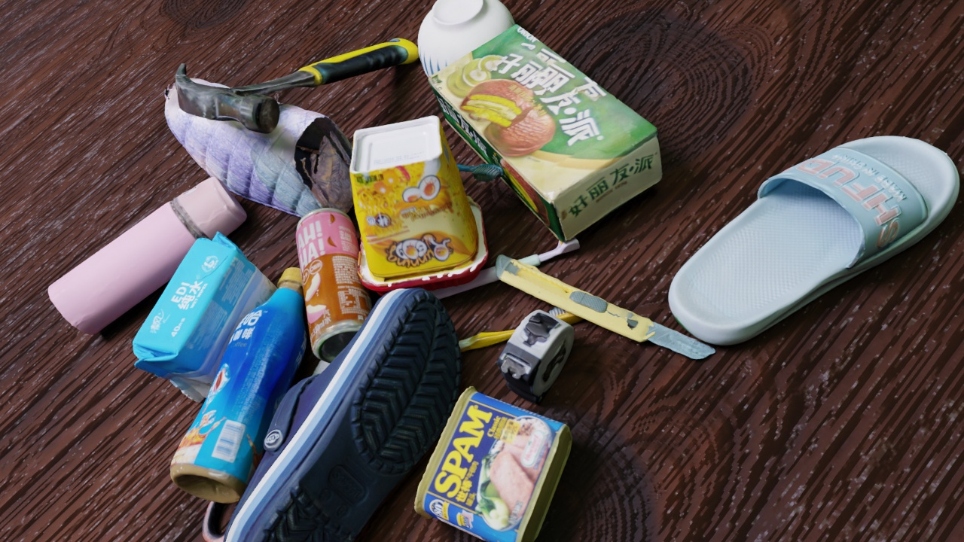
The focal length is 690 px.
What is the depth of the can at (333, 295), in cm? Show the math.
Opposite edges: (317, 209), (338, 354)
Real size across the line of sight ~ 13.4 cm
Size in pixels = sqrt((338 - 317)**2 + (354 - 209)**2) = 147 px
Distance from the camera = focal length * real size / size in pixels = 690 * 13.4 / 147 = 62.9 cm
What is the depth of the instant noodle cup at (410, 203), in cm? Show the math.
Opposite edges: (428, 116), (428, 289)
Real size across the line of sight ~ 15.2 cm
Size in pixels = 289 - 116 = 173 px
Distance from the camera = focal length * real size / size in pixels = 690 * 15.2 / 173 = 60.6 cm
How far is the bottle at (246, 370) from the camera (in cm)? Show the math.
Opposite edges: (299, 269), (193, 495)
Real size across the line of sight ~ 21.7 cm
Size in pixels = sqrt((299 - 193)**2 + (495 - 269)**2) = 250 px
Distance from the camera = focal length * real size / size in pixels = 690 * 21.7 / 250 = 59.9 cm
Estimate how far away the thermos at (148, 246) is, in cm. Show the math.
Opposite edges: (62, 317), (232, 194)
Real size across the line of sight ~ 22.0 cm
Size in pixels = sqrt((232 - 62)**2 + (317 - 194)**2) = 210 px
Distance from the camera = focal length * real size / size in pixels = 690 * 22.0 / 210 = 72.3 cm
